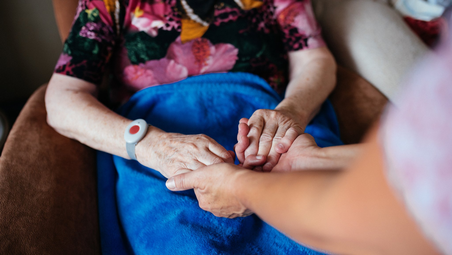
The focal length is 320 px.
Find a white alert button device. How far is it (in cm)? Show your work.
Pixel: (134, 136)
Endpoints: (129, 156), (140, 118)
Span in pixels = sqrt((140 - 129)**2 + (156 - 118)**2) = 40 px
True span ~ 6.0 cm
Distance from the camera = focal length * true span / span in pixels = 320 * 6.0 / 40 = 48.0 cm
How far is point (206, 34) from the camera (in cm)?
58.5
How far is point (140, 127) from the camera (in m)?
0.49
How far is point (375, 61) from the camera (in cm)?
63.6
